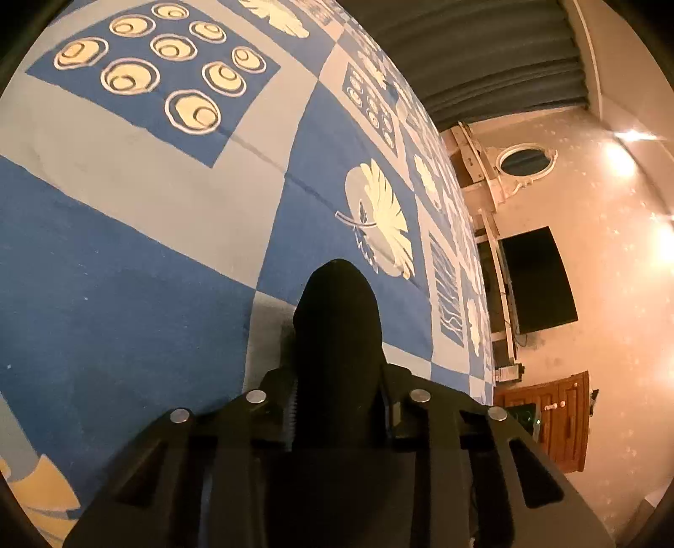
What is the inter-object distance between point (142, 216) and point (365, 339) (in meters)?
0.10

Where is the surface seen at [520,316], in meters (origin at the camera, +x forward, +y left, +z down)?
(1.572, -1.379, 0.268)

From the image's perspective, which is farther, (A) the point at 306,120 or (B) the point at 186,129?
(A) the point at 306,120

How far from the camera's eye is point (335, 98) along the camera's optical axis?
24.4cm

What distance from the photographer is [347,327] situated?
0.10 meters

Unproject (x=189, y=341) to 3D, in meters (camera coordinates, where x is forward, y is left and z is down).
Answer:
(0.083, 0.055, 0.023)

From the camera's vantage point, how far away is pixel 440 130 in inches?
106.74

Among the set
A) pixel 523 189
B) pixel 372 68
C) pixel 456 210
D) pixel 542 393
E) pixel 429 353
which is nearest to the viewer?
pixel 429 353

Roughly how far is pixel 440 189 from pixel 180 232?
658 millimetres

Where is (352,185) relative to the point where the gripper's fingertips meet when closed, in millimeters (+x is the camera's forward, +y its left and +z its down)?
(85, -14, -119)

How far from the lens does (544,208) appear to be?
1.87 metres

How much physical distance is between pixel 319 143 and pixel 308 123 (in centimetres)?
2.1

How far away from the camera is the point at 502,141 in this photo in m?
2.41

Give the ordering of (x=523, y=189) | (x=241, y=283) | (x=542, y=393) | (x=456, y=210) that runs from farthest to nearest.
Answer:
(x=523, y=189)
(x=542, y=393)
(x=456, y=210)
(x=241, y=283)

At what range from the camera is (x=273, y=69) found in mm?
164

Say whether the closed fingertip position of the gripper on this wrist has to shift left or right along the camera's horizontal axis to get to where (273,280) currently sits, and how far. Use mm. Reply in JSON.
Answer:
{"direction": "left", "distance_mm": 31}

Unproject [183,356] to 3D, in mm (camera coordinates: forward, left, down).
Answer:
(80, 56, 28)

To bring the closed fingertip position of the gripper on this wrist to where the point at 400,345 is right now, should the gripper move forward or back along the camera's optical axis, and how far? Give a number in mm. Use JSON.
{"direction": "forward", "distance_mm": 86}

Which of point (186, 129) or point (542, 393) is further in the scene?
point (542, 393)

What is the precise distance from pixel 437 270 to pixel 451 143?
9.490 ft

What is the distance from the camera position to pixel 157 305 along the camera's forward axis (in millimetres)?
76

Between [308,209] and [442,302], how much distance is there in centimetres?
27.5

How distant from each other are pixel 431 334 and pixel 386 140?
0.29 meters

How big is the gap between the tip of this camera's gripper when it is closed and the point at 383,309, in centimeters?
8.4

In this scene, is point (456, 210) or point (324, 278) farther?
point (456, 210)

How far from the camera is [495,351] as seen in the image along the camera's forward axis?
1629mm

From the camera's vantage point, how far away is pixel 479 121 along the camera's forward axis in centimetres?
248.1
